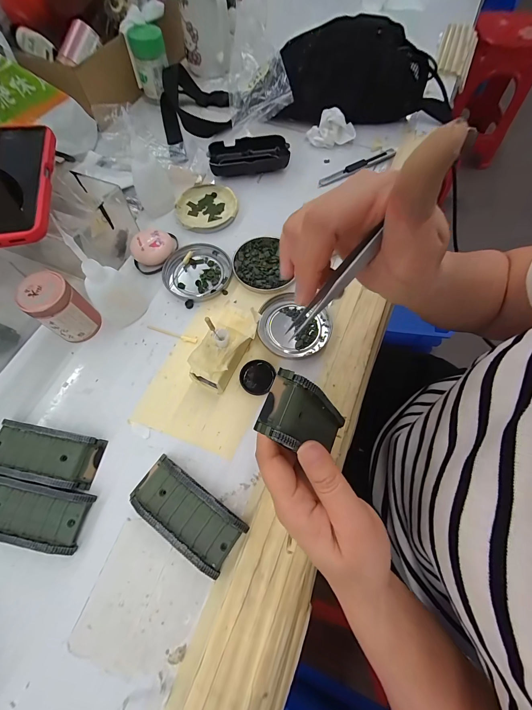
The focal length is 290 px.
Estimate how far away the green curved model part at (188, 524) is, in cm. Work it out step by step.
Edges: (141, 480), (229, 554)
Real span ≈ 9.5 cm
Apparent span = sqrt((229 - 141)^2 + (554 - 480)^2) = 115 px
Depth = focal length * real span / apparent span = 290 * 9.5 / 115 = 24.0 cm
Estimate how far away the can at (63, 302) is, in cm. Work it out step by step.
Edges: (22, 280), (98, 332)
Real span ≈ 9.2 cm
Apparent span = sqrt((98 - 22)^2 + (332 - 280)^2) = 92 px
Depth = focal length * real span / apparent span = 290 * 9.2 / 92 = 29.0 cm
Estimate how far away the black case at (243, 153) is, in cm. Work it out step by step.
Edges: (209, 162), (290, 151)
Real span ≈ 11.5 cm
Apparent span = sqrt((290 - 209)^2 + (162 - 151)^2) = 82 px
Depth = focal length * real span / apparent span = 290 * 11.5 / 82 = 40.7 cm
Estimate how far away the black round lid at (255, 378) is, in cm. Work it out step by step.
Edges: (239, 377), (275, 376)
Real span ≈ 3.7 cm
Apparent span = sqrt((275 - 239)^2 + (377 - 376)^2) = 36 px
Depth = focal length * real span / apparent span = 290 * 3.7 / 36 = 29.8 cm
